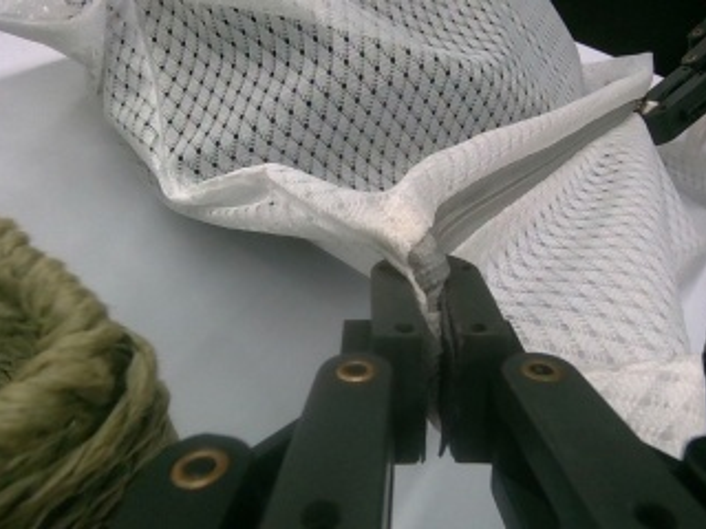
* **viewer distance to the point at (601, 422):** 5.9 centimetres
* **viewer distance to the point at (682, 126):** 26.0 centimetres
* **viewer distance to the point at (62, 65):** 30.6 centimetres
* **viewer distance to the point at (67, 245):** 21.4 centimetres
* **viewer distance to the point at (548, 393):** 6.5 centimetres
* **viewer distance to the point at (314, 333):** 19.9 centimetres
